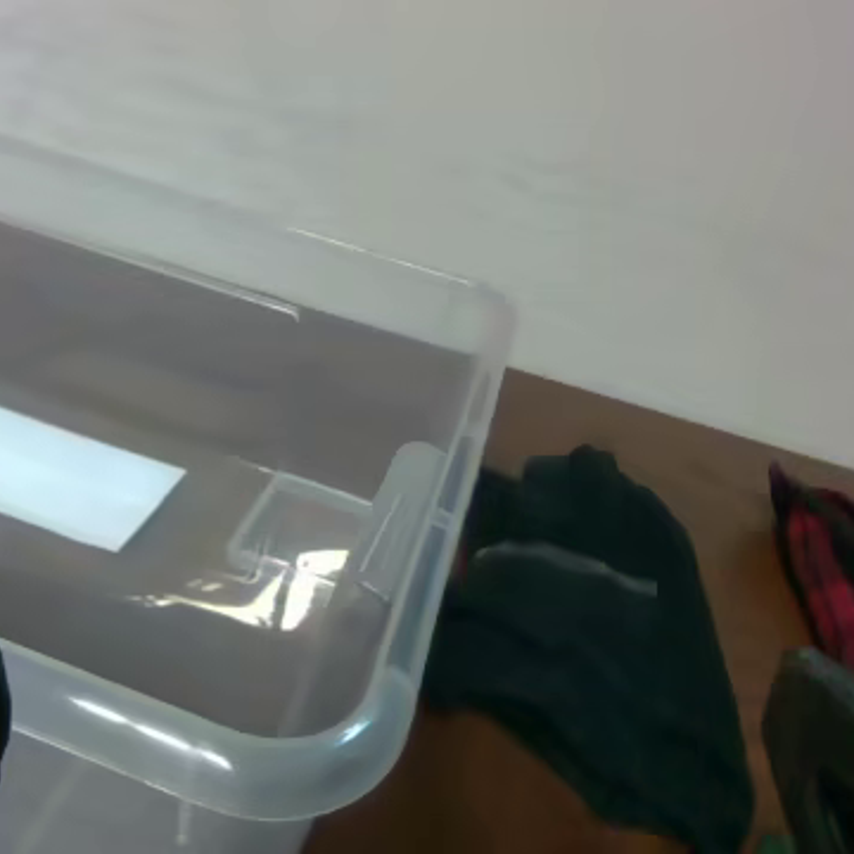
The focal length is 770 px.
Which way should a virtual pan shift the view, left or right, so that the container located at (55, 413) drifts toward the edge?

right

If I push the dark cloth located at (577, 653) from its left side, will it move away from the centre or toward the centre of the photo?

away from the centre

